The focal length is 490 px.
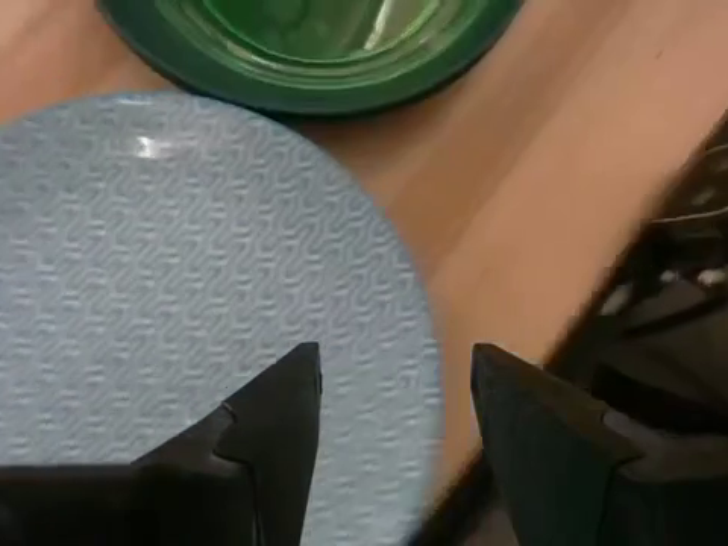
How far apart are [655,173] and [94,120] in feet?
0.789

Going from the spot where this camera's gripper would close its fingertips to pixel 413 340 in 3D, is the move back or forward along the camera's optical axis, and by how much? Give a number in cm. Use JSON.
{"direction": "forward", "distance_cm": 7.6}

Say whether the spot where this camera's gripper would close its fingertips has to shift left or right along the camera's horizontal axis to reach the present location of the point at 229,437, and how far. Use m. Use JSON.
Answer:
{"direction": "left", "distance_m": 0.025}

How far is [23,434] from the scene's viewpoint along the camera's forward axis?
17.5cm

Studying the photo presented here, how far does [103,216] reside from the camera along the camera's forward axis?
187 mm

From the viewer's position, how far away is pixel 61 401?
7.10 inches

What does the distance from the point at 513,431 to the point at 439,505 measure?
0.145 metres

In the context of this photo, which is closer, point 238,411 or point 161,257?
point 238,411

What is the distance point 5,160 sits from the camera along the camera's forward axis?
6.85 inches

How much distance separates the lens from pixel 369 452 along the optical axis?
0.181 meters

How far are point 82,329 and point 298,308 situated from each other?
0.083 metres

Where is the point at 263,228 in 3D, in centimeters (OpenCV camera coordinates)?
(-3.9, -1.7, 19.1)

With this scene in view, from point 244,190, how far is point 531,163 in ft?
0.421

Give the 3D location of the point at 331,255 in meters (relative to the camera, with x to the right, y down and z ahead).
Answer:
(-0.013, -0.007, 0.190)

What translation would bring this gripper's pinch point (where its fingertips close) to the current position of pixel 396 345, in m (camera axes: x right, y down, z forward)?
(0.005, 0.007, 0.076)

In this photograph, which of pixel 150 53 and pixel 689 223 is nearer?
pixel 150 53

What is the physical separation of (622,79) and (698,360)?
134 millimetres

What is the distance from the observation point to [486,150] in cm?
22.3

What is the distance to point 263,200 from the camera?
19.0cm

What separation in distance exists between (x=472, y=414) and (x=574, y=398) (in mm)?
143

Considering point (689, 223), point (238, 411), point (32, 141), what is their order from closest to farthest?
point (238, 411)
point (32, 141)
point (689, 223)

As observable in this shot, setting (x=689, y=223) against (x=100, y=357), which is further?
(x=689, y=223)

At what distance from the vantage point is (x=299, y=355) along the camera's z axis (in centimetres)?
9.6

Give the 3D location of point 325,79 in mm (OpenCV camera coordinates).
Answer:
(-16, -78, 199)

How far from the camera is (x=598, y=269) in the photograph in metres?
0.223

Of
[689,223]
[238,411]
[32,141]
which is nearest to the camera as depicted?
[238,411]

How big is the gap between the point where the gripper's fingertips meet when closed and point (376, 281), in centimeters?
8.1
